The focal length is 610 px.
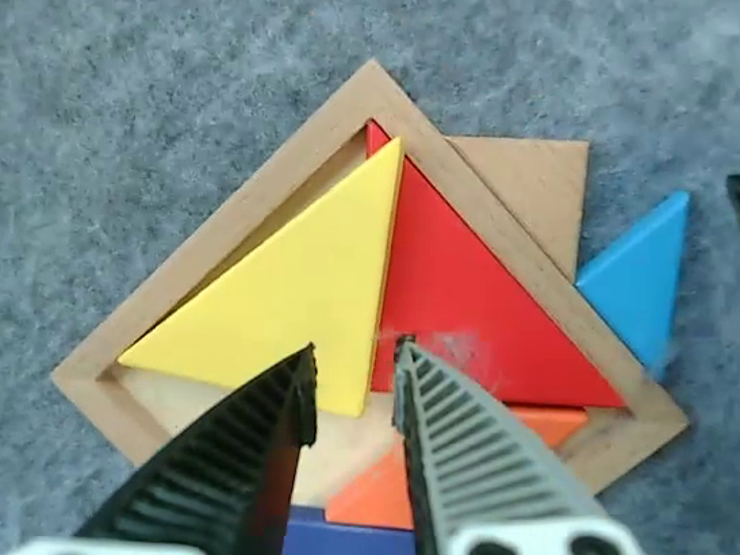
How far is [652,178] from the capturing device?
0.155 m

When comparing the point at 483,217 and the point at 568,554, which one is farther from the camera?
the point at 483,217

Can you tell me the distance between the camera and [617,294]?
152 millimetres

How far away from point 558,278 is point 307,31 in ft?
0.285

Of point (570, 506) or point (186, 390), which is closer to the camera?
point (570, 506)

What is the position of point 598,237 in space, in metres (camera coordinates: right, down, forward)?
(0.058, -0.010, 0.159)

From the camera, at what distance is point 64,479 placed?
0.584ft

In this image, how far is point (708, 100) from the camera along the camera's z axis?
0.151 metres

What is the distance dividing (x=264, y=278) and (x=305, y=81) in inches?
2.00

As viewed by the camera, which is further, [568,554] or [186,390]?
[186,390]

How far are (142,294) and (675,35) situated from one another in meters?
0.146

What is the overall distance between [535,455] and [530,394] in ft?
0.215

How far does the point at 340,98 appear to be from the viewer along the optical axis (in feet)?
0.480

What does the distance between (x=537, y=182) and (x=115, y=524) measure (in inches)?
4.49

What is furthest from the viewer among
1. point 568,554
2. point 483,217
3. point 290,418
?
point 483,217

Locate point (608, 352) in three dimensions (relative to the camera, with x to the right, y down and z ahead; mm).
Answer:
(59, 19, 155)

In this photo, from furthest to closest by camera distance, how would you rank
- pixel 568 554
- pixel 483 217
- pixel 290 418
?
pixel 483 217
pixel 290 418
pixel 568 554

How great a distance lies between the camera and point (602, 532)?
0.077 m

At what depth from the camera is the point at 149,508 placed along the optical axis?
0.084 metres

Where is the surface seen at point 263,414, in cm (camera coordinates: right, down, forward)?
(-1.9, 2.4, 10.8)

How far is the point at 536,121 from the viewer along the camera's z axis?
6.05 inches

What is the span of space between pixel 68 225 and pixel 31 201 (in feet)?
0.038

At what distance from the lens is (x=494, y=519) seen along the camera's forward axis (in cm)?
8.2
